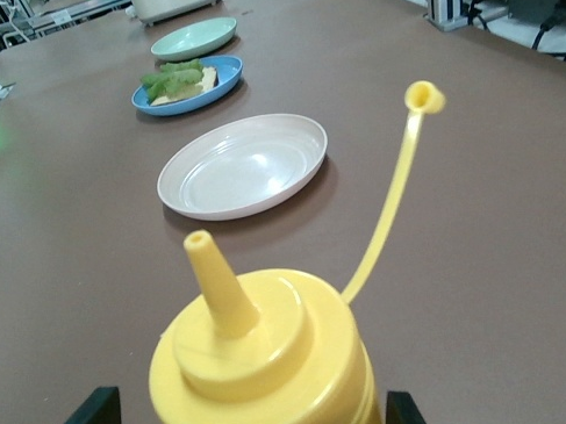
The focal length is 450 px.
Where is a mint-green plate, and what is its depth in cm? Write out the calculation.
Position in the image: (196, 38)
Edge pixels: (153, 54), (235, 27)
Span in pixels = √((235 - 153)² + (54 - 27)²) = 86 px
Actual span ≈ 18.6 cm
Depth = focal length · actual span / span in pixels = 450 · 18.6 / 86 = 97.3 cm
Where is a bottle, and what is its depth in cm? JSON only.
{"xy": [264, 389], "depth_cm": 10.5}
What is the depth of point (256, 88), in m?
0.72
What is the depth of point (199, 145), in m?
0.57
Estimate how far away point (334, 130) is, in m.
0.55
